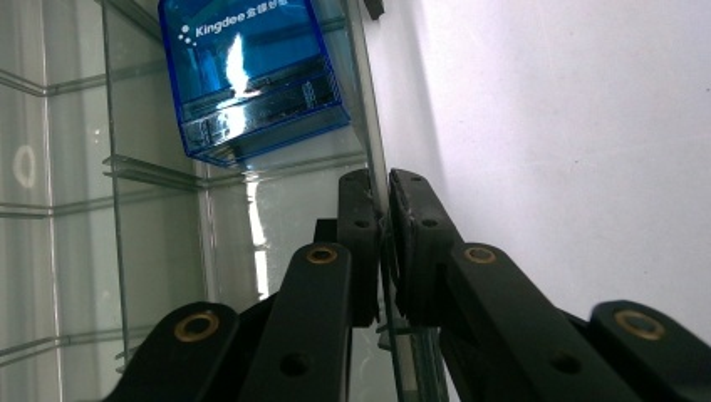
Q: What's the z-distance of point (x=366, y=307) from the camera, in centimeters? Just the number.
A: 8.0
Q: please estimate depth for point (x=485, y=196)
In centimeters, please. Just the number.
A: 11.5
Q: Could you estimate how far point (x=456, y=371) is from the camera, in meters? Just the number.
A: 0.070
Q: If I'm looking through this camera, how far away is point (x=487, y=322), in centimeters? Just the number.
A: 5.7
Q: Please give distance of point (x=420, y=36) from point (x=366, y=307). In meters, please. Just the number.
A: 0.093
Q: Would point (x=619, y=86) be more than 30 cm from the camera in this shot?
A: No
